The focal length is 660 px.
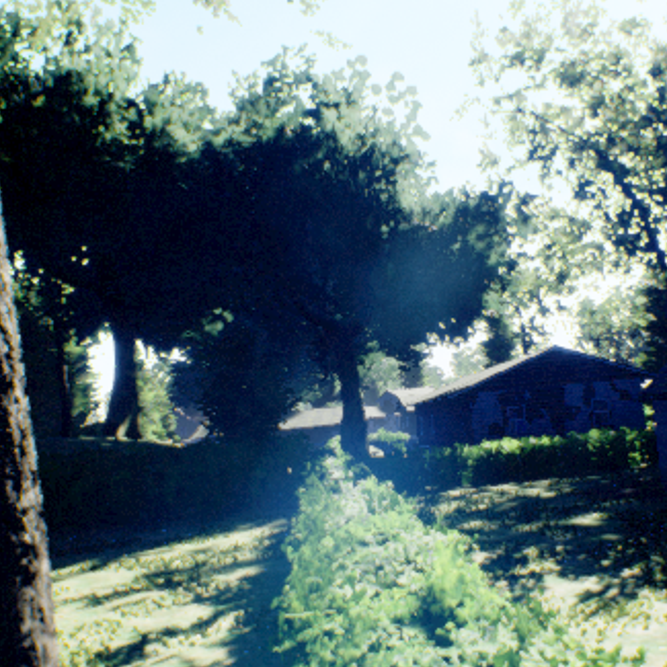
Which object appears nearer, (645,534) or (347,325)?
(645,534)

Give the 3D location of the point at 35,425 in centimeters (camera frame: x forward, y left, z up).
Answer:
(7446, 3200, -1037)

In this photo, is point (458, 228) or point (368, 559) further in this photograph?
point (458, 228)

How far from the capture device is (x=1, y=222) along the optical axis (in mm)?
4886

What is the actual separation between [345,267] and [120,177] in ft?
49.6

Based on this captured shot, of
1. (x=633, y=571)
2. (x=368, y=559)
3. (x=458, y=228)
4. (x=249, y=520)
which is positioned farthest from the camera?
(x=458, y=228)

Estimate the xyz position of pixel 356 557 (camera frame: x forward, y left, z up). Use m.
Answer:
(5.96, -0.23, -2.08)

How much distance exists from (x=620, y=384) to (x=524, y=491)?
14.3 meters

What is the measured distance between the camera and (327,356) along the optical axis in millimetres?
52971

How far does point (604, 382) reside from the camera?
1440 inches

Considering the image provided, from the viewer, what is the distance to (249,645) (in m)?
10.6

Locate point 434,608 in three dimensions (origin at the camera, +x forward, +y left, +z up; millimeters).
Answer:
(4450, -717, -1941)

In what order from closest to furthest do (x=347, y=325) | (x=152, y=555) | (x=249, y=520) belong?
1. (x=152, y=555)
2. (x=249, y=520)
3. (x=347, y=325)

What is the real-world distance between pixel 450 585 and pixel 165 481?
26701 mm

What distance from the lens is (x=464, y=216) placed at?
1447 inches

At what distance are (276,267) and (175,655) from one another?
34.0m

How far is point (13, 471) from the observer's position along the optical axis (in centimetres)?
447

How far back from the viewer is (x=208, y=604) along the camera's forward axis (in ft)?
44.5

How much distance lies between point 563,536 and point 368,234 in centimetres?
2422

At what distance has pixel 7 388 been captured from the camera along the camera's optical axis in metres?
4.57

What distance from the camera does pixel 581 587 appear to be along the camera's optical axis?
11541 millimetres

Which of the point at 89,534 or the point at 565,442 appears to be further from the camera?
the point at 565,442

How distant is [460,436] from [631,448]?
10820mm
